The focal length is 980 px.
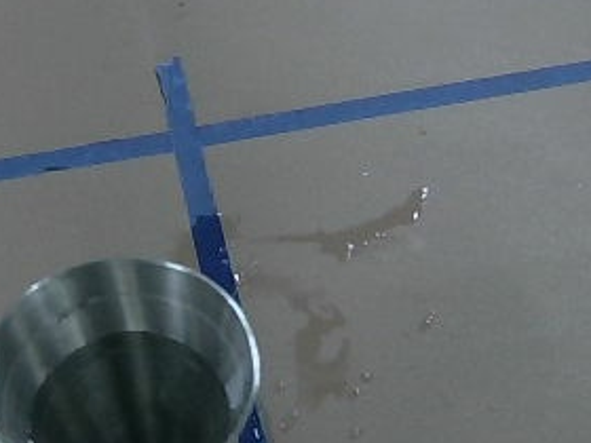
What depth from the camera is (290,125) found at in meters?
0.36

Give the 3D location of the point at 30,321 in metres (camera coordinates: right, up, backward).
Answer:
(-0.048, -0.018, -0.177)

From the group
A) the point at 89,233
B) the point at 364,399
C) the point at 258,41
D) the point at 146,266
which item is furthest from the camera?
the point at 258,41

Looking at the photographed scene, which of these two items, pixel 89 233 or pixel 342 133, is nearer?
pixel 89 233

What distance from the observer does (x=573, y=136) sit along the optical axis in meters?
0.36

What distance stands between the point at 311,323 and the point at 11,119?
0.14 metres

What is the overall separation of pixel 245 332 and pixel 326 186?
0.18 metres

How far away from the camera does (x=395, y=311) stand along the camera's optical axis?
1.022 ft

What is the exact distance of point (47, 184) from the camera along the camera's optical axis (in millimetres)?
343

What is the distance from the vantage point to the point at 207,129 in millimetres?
360

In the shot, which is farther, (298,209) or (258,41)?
(258,41)

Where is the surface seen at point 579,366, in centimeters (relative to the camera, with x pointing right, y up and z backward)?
(8.7, -4.4, -29.9)

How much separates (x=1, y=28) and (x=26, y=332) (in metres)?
0.24

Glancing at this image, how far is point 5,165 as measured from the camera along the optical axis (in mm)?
348

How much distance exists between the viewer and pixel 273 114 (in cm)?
36.5

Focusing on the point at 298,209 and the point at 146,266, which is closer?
the point at 146,266

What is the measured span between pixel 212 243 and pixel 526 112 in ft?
0.42

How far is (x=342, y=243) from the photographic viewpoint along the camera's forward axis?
0.33 metres

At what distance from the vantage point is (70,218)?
0.33m

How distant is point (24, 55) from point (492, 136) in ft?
0.59

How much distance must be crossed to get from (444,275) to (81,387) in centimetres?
16.2

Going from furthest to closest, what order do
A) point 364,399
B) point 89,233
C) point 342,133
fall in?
point 342,133
point 89,233
point 364,399

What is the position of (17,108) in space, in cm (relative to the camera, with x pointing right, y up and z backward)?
(-10.2, 4.1, -36.6)
